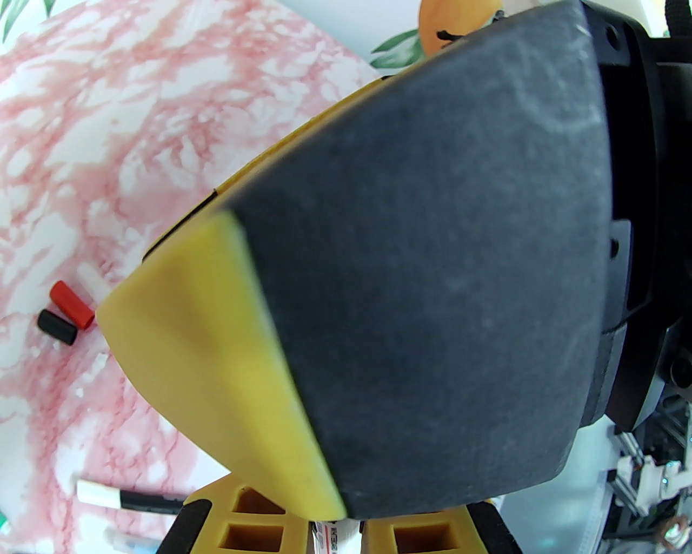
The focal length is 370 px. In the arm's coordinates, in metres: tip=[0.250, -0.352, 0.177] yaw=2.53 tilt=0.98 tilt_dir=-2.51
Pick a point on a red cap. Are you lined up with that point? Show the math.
Red cap: at (71, 304)
Where the gripper would land if lowered vertically: (316, 447)
Offset right in the image ≈ -0.112 m
Offset up in the image ≈ 0.071 m
Image right, in the arm's axes = (cos(yaw), sin(yaw)) = (cos(2.53), sin(2.53)) = (-0.819, 0.574)
Image up, in the arm's axes = (-sin(yaw), cos(yaw)) = (-0.574, -0.819)
Move = offset right · image right + offset up · image up = -0.112 · (-0.819, 0.574) + 0.071 · (-0.574, -0.819) = (0.051, -0.122) m
Target = tip + move = (0.250, -0.352) + (0.051, -0.122) = (0.301, -0.474) m
Length of the move = √(0.051² + (-0.122)²) = 0.132 m
Lined up (within 0.02 m)? 0.132 ≥ 0.02, so no
